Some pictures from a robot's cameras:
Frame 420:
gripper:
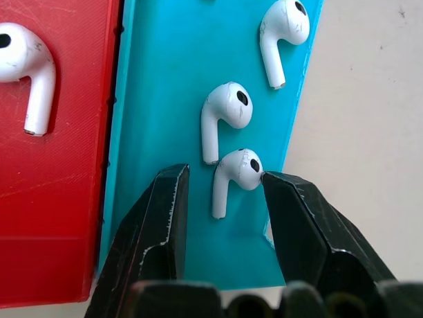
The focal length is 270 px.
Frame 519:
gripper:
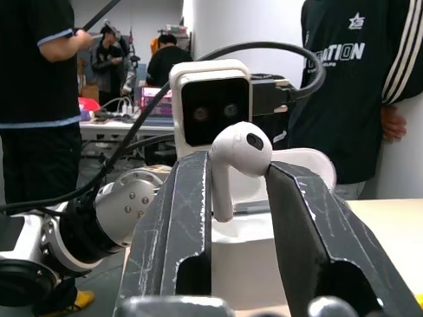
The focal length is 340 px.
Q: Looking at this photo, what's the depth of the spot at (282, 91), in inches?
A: 8.6 inches.
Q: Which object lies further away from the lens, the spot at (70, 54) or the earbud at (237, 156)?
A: The spot at (70, 54).
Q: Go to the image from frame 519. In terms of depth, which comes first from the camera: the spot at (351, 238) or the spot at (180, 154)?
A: The spot at (351, 238).
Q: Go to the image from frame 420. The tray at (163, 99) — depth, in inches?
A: 3.9 inches.
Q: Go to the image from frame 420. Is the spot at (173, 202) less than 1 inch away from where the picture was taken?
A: No.
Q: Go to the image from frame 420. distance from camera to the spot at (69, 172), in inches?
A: 3.6 inches.
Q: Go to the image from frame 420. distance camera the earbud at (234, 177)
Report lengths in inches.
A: 4.2 inches.
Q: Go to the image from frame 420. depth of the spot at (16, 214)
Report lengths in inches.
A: 3.6 inches.
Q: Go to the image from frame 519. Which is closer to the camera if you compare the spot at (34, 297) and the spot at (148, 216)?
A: The spot at (148, 216).
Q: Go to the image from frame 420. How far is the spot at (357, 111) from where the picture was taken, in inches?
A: 5.1 inches.
